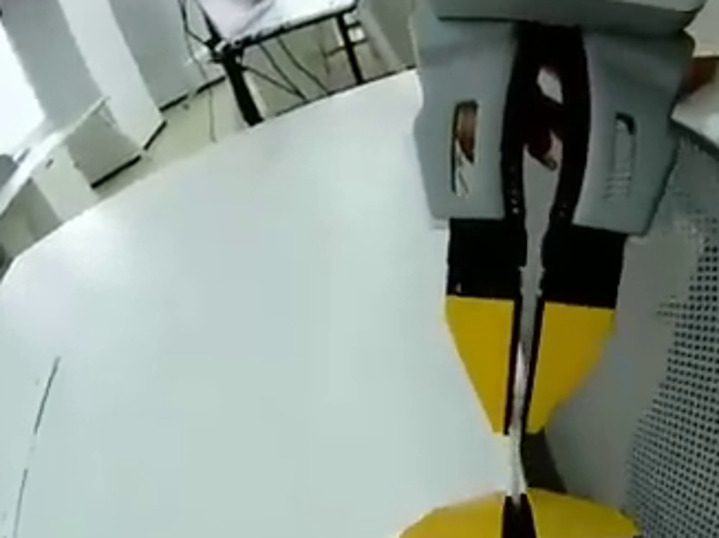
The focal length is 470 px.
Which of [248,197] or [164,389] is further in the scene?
[248,197]

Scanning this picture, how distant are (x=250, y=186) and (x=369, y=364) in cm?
38.6

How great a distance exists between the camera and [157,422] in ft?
1.30

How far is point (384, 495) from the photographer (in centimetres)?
26.8

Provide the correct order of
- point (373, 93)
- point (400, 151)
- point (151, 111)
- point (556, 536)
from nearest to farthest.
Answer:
1. point (556, 536)
2. point (400, 151)
3. point (373, 93)
4. point (151, 111)

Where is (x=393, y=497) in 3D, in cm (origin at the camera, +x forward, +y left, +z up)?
(26.4, -1.4, -13.9)

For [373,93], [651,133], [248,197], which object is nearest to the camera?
[651,133]

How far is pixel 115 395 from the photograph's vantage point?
0.45 m

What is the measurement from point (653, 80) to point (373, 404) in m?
0.27

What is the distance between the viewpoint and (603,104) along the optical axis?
0.11m

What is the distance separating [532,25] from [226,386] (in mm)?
363

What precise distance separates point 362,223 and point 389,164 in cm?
10.3

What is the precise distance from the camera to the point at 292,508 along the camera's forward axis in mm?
287

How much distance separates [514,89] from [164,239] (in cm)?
62.2

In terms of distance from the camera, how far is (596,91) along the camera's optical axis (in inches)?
4.36

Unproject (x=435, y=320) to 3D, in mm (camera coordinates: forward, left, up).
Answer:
(347, -57, -39)

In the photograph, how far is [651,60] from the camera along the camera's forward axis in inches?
4.03

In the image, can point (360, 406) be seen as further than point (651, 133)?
Yes

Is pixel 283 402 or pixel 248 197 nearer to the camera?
pixel 283 402

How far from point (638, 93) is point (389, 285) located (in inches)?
11.75

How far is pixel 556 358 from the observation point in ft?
0.42

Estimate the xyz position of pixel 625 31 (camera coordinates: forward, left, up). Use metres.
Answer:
(0.102, -0.068, 0.067)

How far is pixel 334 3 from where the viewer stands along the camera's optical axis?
753mm
